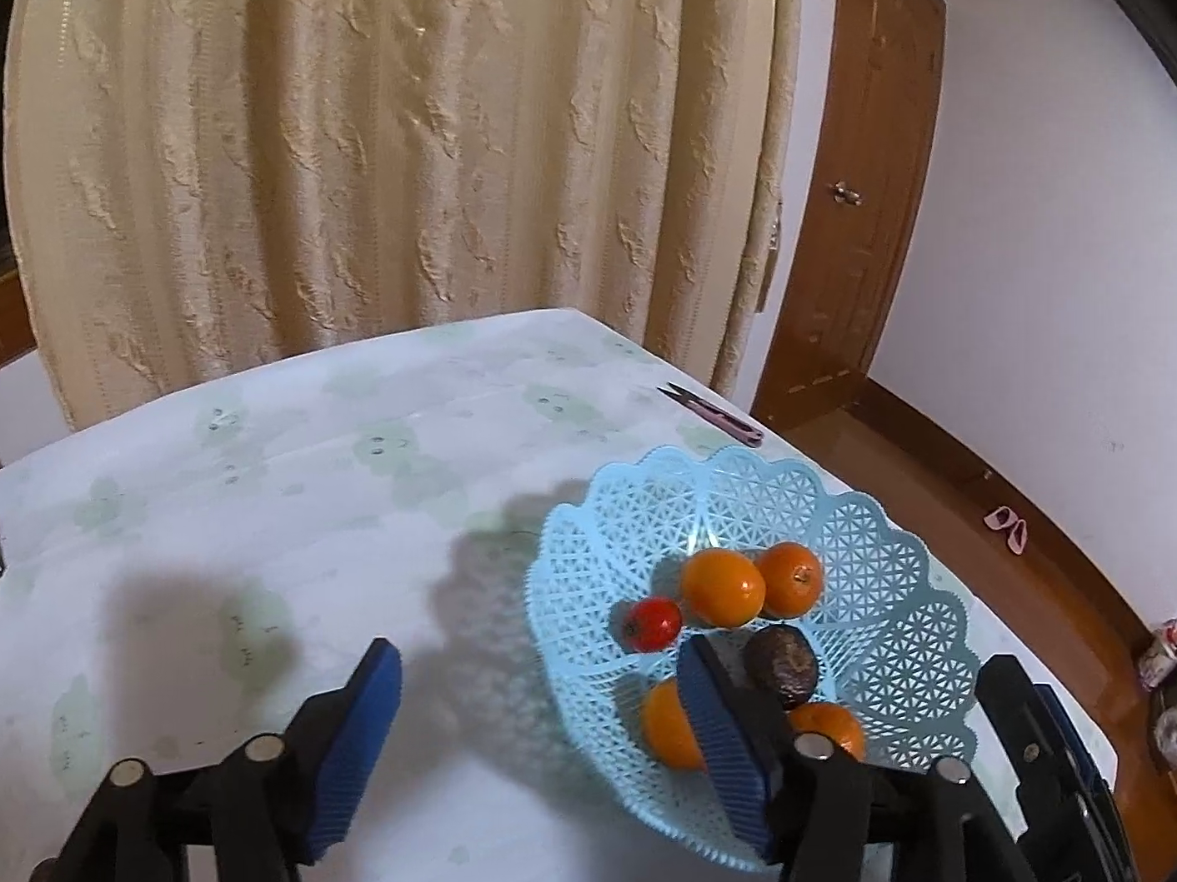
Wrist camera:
Q1. Suppose the robot wants the brown rough fruit located at column 778, row 655 to leave its view as fast as possible. Should it rotate the camera left or right?
A1. left

Q2. If you had to point to where the brown rough fruit located at column 778, row 655 isn't, would you point right or left of centre?
A2. left

